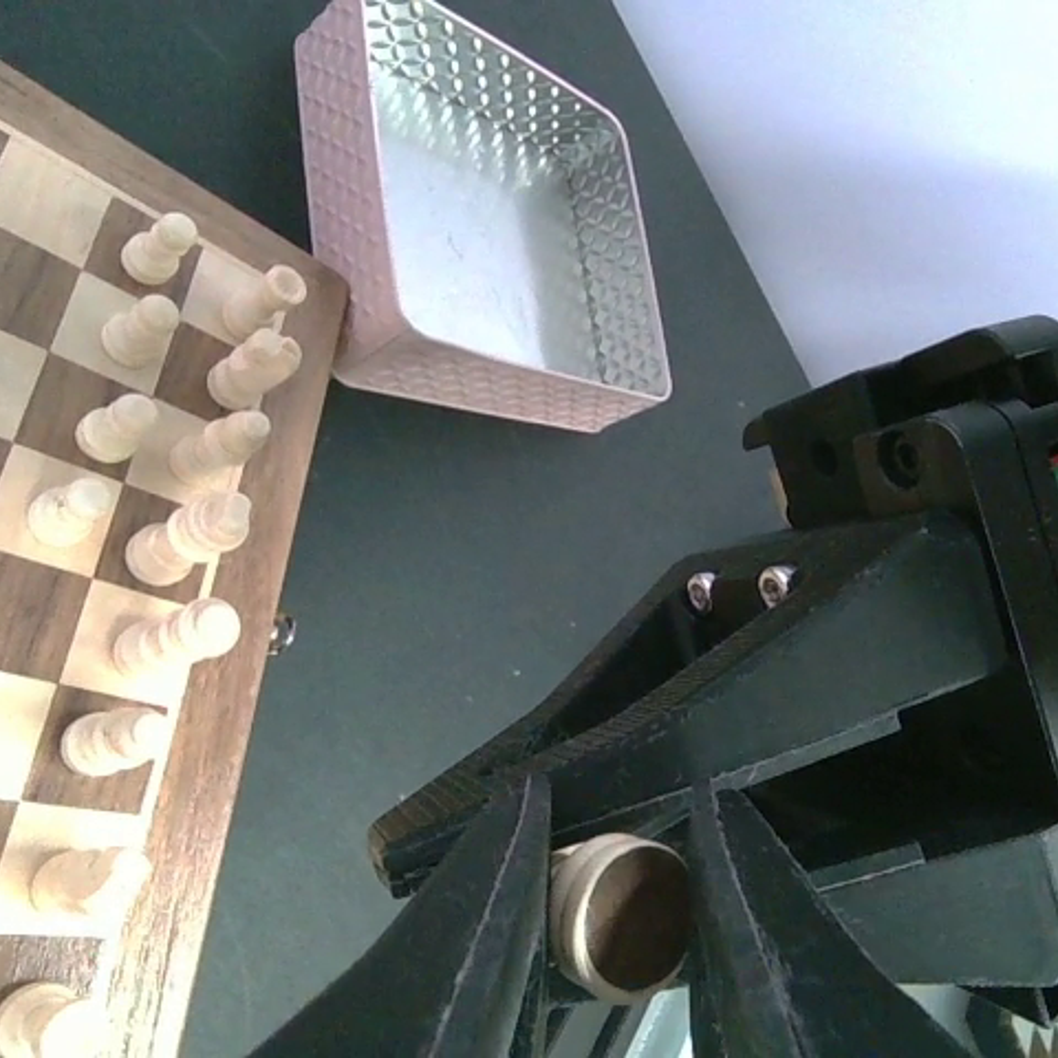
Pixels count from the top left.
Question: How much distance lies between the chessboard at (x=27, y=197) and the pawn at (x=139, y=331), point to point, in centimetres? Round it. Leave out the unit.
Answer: 5

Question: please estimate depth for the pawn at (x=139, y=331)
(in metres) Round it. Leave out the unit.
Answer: 0.25

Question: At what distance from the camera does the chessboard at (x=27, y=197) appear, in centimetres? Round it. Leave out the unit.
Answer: 25

